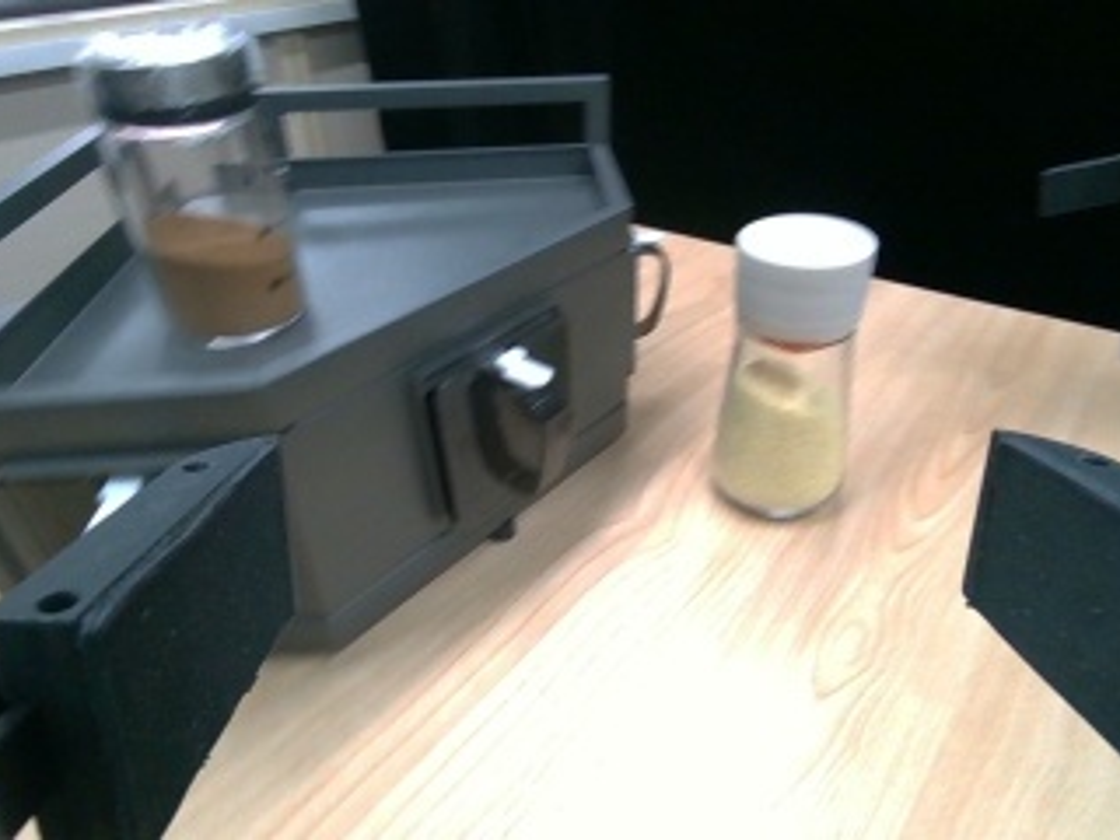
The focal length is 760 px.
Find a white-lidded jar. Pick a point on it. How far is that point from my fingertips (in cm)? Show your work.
Where the fingertips would meet: at (615, 472), depth ≈ 11.4 cm
White-lidded jar: at (803, 253), depth ≈ 35.0 cm
Forward = object depth - fingertip depth = 35.0 - 11.4 = 23.6 cm
Right of the fingertips ≈ 10.7 cm
Down from the fingertips ≈ -8.5 cm
Straight-line distance = √(forward² + right² + down²) = √(23.6² + 10.7² + (-8.5)²) = 27.3 cm
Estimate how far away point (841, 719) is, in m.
0.326
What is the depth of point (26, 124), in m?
1.354
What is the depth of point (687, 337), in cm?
63.0
